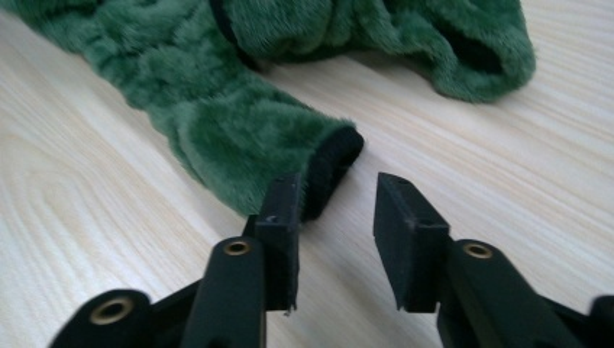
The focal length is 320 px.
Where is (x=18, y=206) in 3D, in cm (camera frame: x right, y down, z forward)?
(-14.2, 1.6, 15.3)

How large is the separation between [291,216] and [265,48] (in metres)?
0.124

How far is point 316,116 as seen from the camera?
14.1cm

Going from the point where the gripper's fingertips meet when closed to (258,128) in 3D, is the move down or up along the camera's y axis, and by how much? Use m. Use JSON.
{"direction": "up", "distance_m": 0.027}

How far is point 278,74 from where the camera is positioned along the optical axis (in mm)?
187

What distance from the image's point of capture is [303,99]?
176 mm

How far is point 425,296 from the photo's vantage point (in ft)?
0.245

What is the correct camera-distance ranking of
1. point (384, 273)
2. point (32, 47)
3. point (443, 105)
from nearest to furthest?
point (384, 273)
point (443, 105)
point (32, 47)

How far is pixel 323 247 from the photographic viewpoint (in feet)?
0.446

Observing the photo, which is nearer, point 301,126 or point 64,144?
point 301,126

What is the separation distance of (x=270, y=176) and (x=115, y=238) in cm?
8.1

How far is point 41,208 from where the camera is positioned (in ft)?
0.500

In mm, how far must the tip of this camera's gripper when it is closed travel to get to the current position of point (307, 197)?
11

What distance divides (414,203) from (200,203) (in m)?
0.104

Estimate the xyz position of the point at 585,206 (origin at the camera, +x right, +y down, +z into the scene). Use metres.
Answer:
(0.122, 0.014, 0.136)

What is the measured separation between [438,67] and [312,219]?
10.6 cm

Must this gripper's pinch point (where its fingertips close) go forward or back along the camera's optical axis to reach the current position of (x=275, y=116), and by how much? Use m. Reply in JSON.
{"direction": "forward", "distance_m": 0.029}

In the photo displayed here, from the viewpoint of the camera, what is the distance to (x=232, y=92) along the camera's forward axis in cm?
16.5

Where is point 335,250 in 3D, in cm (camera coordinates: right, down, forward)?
(1.2, 3.3, 13.5)

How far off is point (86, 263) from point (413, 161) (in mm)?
157

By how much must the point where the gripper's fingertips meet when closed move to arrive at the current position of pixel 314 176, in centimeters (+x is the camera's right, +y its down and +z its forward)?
(-0.6, -0.6, 0.6)

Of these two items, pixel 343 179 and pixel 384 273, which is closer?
pixel 384 273

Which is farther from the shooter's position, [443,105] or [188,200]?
[443,105]

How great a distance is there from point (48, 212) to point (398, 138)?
0.578 feet

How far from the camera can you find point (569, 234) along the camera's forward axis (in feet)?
0.430

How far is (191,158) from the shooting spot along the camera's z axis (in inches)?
5.50

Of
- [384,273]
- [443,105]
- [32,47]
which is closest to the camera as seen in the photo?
[384,273]
